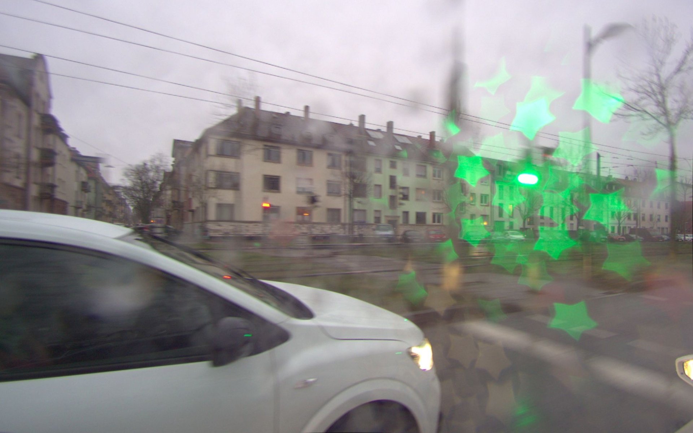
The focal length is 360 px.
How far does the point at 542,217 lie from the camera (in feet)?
210

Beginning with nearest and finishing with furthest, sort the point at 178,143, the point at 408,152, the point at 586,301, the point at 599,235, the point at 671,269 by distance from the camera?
the point at 586,301 → the point at 671,269 → the point at 408,152 → the point at 599,235 → the point at 178,143

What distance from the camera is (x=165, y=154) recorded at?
35.1 m

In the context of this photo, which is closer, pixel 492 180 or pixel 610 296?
pixel 610 296

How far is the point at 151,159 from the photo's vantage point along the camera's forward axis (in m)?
34.2

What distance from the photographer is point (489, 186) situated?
5646 centimetres

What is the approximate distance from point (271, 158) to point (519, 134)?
3276 centimetres

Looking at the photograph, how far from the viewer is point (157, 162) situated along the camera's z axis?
3556 centimetres

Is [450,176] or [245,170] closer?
[450,176]

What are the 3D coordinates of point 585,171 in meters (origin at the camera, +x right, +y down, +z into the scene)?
(6.20, -1.19, 9.29)

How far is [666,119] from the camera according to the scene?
1366 cm

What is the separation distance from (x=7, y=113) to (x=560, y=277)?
39.3 meters

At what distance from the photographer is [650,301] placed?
718cm

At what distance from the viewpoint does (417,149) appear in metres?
50.9

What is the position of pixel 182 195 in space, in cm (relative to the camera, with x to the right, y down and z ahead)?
(-2796, -389, 5966)

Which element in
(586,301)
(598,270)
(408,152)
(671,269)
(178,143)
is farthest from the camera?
(178,143)

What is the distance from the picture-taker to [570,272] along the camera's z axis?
10.5 metres

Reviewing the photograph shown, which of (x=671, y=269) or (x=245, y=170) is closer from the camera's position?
(x=671, y=269)

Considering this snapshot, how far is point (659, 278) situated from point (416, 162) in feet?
131

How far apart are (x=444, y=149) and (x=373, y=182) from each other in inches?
1505

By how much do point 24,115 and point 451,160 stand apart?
41.4 metres

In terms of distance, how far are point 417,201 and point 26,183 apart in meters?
42.2

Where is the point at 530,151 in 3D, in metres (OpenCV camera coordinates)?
(4.00, -1.43, 7.84)
